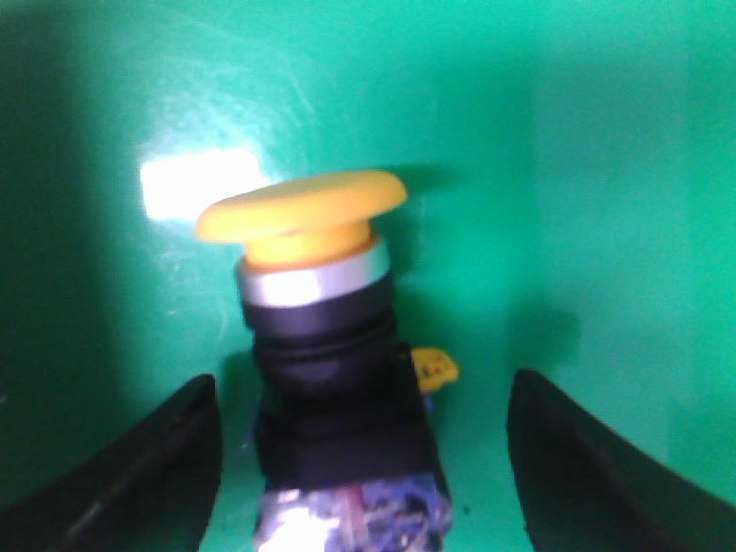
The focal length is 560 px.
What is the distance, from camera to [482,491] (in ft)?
0.450

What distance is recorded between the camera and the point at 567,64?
12.4 centimetres

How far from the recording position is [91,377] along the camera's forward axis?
0.412ft

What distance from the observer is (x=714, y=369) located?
0.136m

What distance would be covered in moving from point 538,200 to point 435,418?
5.5 centimetres

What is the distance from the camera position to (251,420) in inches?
5.11

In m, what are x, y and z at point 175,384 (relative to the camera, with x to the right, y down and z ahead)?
(-0.042, 0.027, 0.127)

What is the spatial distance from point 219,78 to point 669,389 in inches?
4.92

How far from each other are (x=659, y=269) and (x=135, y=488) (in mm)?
117

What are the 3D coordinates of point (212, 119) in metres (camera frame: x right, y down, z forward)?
(-0.032, -0.030, 0.119)

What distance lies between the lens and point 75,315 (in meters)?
0.123

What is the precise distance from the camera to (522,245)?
0.421 ft

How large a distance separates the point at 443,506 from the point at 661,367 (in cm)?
6.7

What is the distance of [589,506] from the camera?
0.081 metres

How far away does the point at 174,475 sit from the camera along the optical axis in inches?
3.50

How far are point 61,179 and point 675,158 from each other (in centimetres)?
13.3

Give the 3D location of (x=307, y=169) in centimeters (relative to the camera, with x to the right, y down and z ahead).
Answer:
(-1.2, -2.0, 12.3)

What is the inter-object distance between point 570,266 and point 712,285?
34mm
